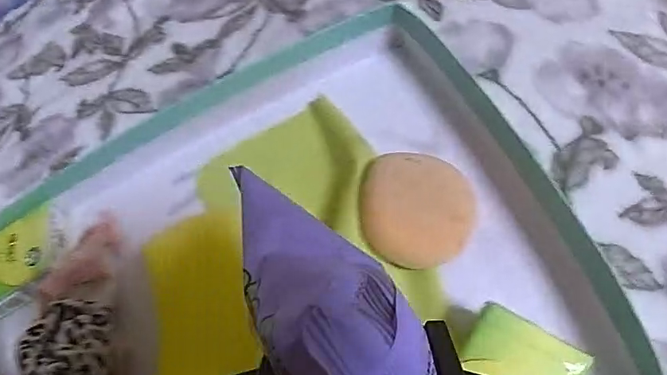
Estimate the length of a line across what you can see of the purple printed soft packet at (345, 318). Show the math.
True span ~ 2.8 cm
Edge pixels: (267, 356), (399, 293)
Span in pixels = sqrt((399 - 267)**2 + (356 - 293)**2) = 146 px
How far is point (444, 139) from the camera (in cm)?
23.2
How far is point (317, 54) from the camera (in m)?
0.251
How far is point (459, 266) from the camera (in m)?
0.203
